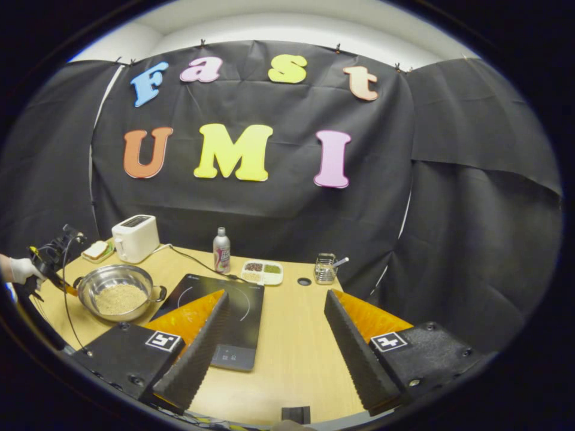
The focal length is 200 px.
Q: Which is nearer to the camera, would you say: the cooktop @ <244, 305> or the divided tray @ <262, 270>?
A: Between the cooktop @ <244, 305> and the divided tray @ <262, 270>, the one that comes first in depth is the cooktop.
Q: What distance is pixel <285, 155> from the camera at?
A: The depth of pixel <285, 155> is 85.1 centimeters.
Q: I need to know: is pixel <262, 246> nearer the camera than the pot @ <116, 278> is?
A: no
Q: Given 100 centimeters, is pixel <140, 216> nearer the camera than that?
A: yes
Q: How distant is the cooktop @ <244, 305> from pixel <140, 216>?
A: Taking depth into account, pixel <140, 216> and the cooktop @ <244, 305> are 65.6 centimeters apart.
